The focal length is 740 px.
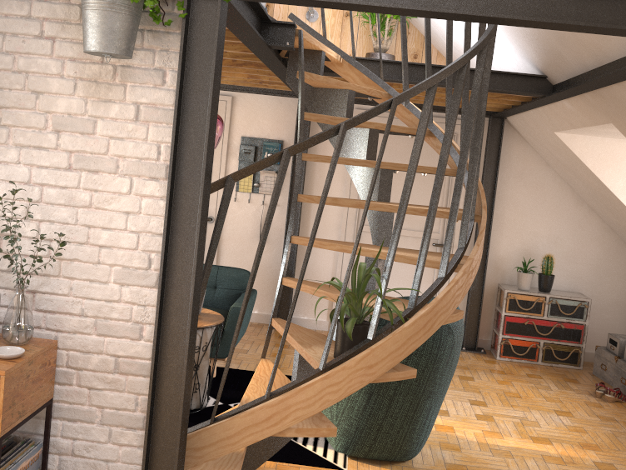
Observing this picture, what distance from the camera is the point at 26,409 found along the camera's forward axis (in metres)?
2.71

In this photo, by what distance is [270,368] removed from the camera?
12.8 ft

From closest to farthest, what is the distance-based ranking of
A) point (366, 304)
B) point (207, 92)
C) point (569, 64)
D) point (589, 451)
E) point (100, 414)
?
1. point (207, 92)
2. point (100, 414)
3. point (366, 304)
4. point (569, 64)
5. point (589, 451)

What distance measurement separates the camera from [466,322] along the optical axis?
7.45 metres

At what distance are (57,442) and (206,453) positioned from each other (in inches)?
23.4

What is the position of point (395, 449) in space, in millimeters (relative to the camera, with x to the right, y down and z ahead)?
(491, 1269, 4416)

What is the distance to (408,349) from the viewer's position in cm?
324

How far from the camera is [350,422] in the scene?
14.4 ft

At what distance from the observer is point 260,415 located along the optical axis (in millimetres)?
3053

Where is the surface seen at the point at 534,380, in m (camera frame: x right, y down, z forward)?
(1.99, 1.30, 6.64)

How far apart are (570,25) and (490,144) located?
4.77 meters

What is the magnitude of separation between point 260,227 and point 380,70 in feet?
10.1

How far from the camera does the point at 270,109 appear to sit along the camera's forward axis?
24.7 feet

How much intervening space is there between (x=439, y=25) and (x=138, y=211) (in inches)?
169

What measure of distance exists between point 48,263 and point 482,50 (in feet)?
7.20

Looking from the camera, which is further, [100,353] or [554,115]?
[554,115]

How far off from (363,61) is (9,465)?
348cm

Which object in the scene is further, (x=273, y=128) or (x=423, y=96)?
(x=273, y=128)

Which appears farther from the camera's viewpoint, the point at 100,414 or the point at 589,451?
the point at 589,451

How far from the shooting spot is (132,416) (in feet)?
9.74

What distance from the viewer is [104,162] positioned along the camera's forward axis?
2874 mm

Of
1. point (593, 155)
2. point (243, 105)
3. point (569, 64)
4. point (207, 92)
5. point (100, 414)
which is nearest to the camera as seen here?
point (207, 92)

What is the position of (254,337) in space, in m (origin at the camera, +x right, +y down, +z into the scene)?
(-0.56, 0.98, 7.10)
